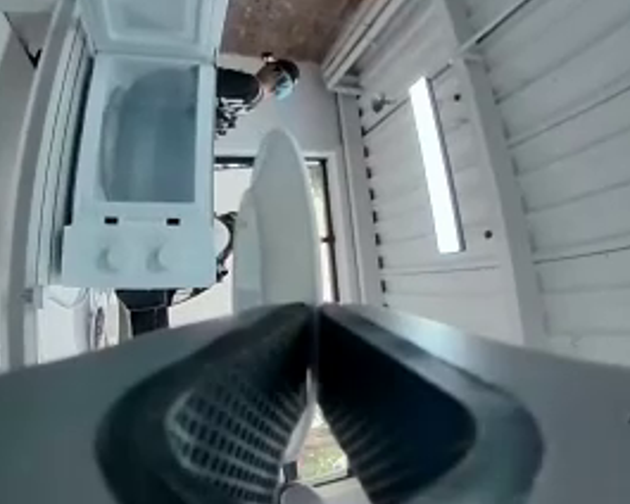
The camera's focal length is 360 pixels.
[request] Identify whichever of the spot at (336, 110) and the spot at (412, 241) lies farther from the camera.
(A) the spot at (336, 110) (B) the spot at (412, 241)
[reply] (A)
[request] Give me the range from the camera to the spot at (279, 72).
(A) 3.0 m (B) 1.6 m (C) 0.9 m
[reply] (B)
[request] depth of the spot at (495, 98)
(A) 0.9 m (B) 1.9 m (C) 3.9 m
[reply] (B)
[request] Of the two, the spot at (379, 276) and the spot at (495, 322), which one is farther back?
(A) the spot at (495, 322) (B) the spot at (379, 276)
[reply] (B)
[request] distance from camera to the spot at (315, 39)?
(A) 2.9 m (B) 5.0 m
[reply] (A)
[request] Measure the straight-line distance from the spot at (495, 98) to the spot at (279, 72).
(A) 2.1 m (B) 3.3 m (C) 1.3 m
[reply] (C)
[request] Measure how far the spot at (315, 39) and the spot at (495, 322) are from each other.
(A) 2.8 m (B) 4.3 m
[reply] (A)
